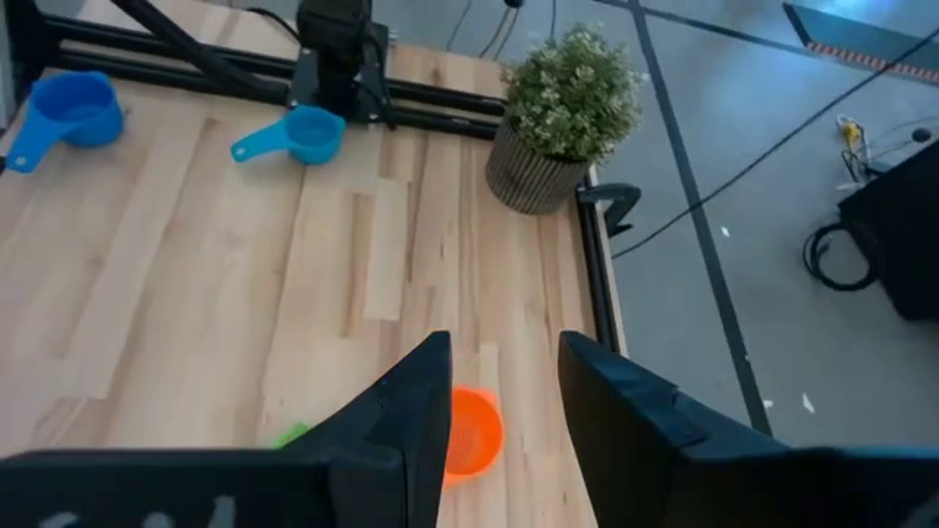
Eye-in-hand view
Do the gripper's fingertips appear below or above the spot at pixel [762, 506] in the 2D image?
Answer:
Above.
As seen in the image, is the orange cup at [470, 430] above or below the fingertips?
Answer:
Below.
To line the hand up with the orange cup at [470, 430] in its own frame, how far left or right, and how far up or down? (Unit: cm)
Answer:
Left by 0.7 cm, then down by 27.4 cm.
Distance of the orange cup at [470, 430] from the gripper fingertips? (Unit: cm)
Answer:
40.9 cm.
